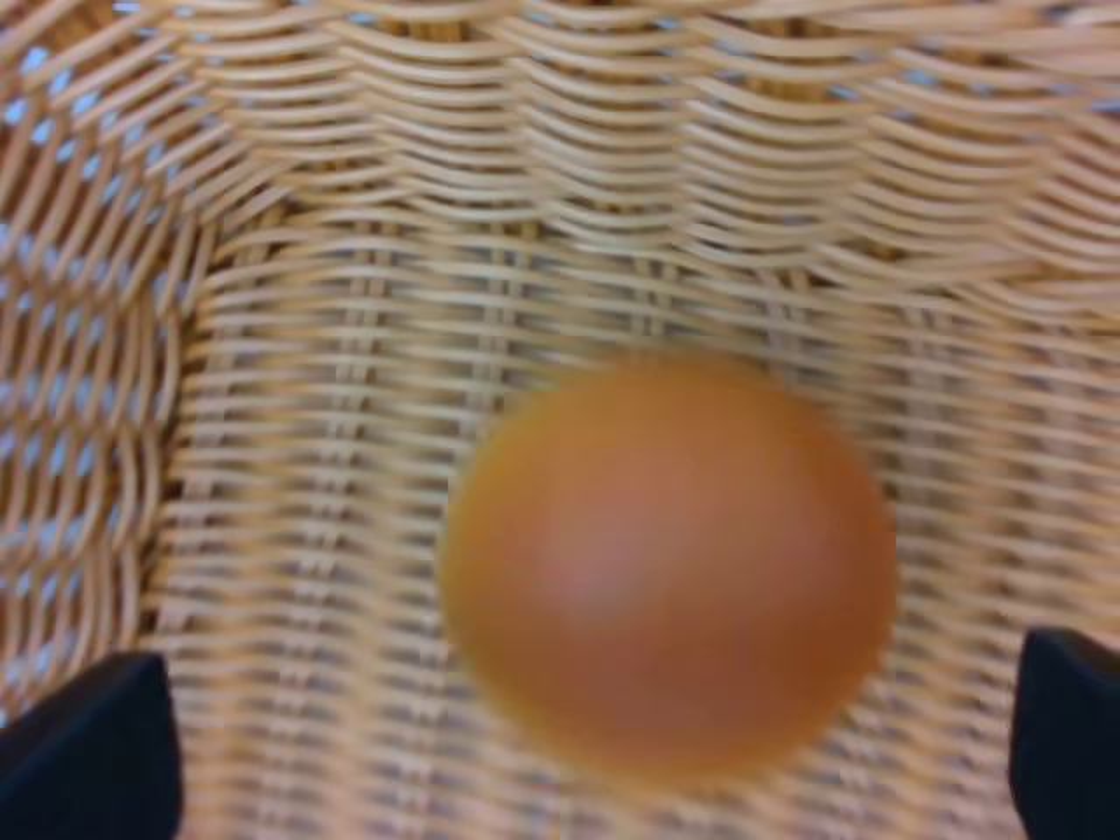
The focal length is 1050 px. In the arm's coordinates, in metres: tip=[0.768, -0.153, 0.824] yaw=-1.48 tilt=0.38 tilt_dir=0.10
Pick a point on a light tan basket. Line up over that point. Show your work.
Light tan basket: pixel (305, 231)
Going straight down, the gripper lands at: (591, 639)
Offset right in the picture ≈ -0.050 m
Offset up in the picture ≈ 0.066 m
Picture right, in the arm's axes = (cos(yaw), sin(yaw)) = (cos(-1.48), sin(-1.48)) = (0.091, -0.996)
Picture up, in the arm's axes = (-sin(yaw), cos(yaw)) = (0.996, 0.091)
Move = offset right * picture right + offset up * picture up = -0.050 * (0.091, -0.996) + 0.066 * (0.996, 0.091) = (0.061, 0.056) m
Target = tip + move = (0.768, -0.153) + (0.061, 0.056) = (0.829, -0.097) m
Distance to move = sqrt(0.061^2 + 0.056^2) = 0.083 m
Lined up to begin with (within 0.02 m)? 0.083 >= 0.02, so no
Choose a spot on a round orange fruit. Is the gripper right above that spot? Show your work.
Round orange fruit: pixel (671, 581)
Going straight down, the gripper lands at: (591, 639)
Offset right in the picture ≈ 0.011 m
Offset up in the picture ≈ 0.009 m
Picture right, in the arm's axes = (cos(yaw), sin(yaw)) = (cos(-1.48), sin(-1.48)) = (0.091, -0.996)
Picture up, in the arm's axes = (-sin(yaw), cos(yaw)) = (0.996, 0.091)
Move = offset right * picture right + offset up * picture up = 0.011 * (0.091, -0.996) + 0.009 * (0.996, 0.091) = (0.010, -0.010) m
Target = tip + move = (0.768, -0.153) + (0.010, -0.010) = (0.778, -0.163) m
Distance to move = sqrt(0.010^2 + (-0.010)^2) = 0.014 m
Lined up (within 0.02 m)? 0.014 < 0.02, so yes
